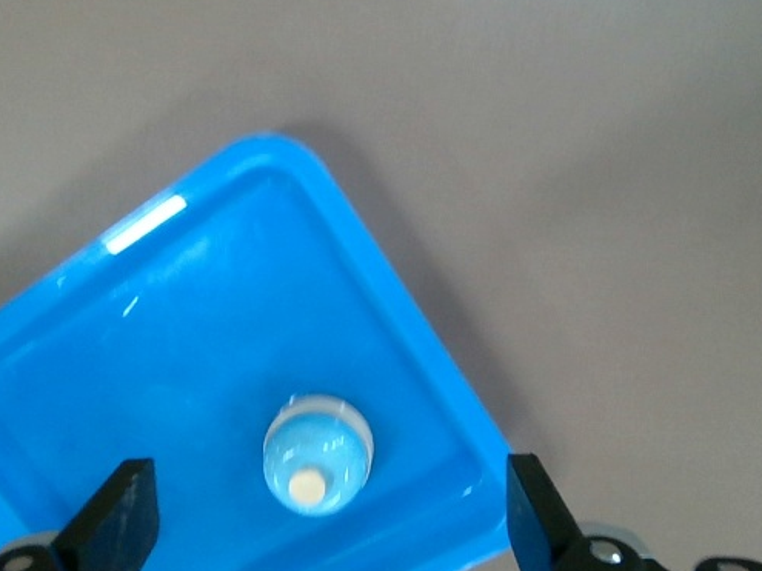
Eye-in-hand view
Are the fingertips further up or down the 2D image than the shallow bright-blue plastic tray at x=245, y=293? down
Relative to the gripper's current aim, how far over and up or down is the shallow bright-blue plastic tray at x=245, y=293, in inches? 2.3 in to the left, 0.6 in up
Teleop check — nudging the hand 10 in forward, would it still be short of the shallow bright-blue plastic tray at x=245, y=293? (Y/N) N
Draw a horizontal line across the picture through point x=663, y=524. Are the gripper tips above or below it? above
